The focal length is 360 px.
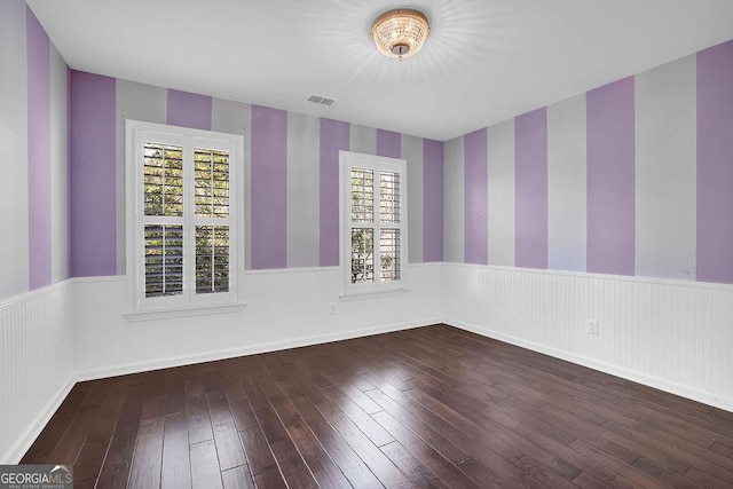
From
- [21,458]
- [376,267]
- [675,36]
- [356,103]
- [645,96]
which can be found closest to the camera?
[21,458]

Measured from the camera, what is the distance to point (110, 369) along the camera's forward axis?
3156 millimetres

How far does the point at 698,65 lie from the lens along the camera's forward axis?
2.74 metres

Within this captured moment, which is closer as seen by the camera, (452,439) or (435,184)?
(452,439)

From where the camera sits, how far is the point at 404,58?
9.19ft

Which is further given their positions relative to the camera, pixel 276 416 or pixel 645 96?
pixel 645 96

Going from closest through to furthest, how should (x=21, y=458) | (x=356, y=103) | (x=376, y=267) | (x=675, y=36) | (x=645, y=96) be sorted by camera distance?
(x=21, y=458) < (x=675, y=36) < (x=645, y=96) < (x=356, y=103) < (x=376, y=267)

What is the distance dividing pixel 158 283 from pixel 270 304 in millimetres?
1106

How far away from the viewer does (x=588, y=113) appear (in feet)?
11.4

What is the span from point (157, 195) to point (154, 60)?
3.76 feet

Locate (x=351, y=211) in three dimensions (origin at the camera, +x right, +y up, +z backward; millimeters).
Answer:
(-192, 413, -4418)

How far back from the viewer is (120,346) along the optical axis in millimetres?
3209

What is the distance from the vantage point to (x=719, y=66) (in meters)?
2.64

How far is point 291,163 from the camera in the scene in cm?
403

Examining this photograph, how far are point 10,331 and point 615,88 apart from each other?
15.8 feet

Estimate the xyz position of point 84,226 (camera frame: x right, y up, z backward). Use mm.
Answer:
(-2443, 159, -3076)

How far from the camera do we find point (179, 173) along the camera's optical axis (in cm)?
342

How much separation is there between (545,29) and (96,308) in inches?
165

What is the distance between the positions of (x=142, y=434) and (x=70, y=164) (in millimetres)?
2316

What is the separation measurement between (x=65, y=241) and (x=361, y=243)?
9.48 feet

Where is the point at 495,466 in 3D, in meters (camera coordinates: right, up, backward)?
(0.69, -1.20, -1.92)

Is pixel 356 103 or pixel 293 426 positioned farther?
pixel 356 103

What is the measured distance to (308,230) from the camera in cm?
414
